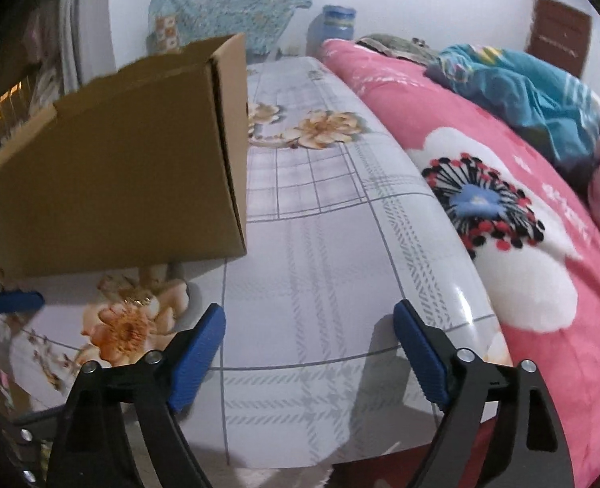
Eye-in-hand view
[INFO] more distant of pixel <211, 108> / the bare counter located at <323, 259>: bare counter located at <323, 259>
[INFO] the box located at <116, 171> depth value (inches): 3.3
[INFO] extra camera distance pixel <381, 327> compared to pixel <153, 359> (inches): 1.7
[INFO] distance camera to the pink blanket located at <503, 219> (inches): 5.3
